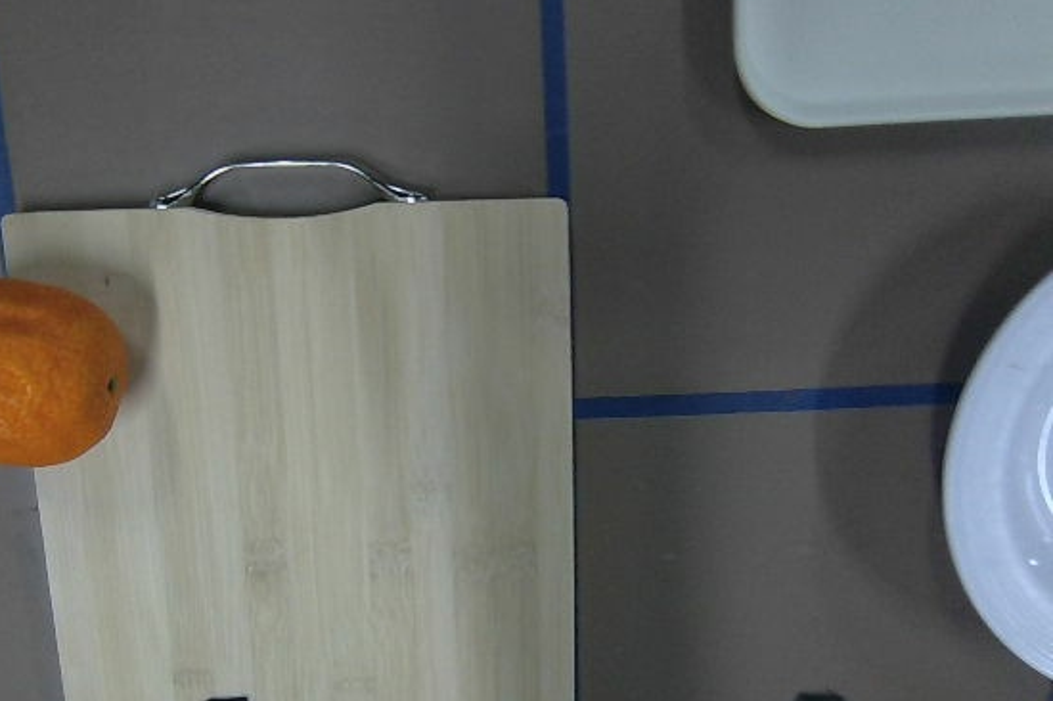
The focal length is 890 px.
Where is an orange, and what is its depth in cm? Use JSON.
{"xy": [22, 364], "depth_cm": 31.9}
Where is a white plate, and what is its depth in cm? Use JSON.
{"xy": [1000, 454], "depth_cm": 38.2}
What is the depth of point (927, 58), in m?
0.370
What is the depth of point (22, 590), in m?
0.423
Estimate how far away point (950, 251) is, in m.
0.388
